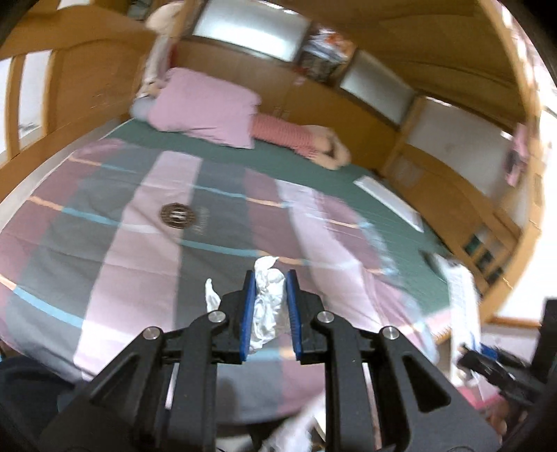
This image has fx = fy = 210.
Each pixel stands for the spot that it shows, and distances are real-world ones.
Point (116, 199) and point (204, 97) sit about 69 centimetres from each other.
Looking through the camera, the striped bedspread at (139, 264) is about 29 centimetres away.
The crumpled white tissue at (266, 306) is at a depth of 11 centimetres.
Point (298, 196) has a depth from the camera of 71 centimetres.
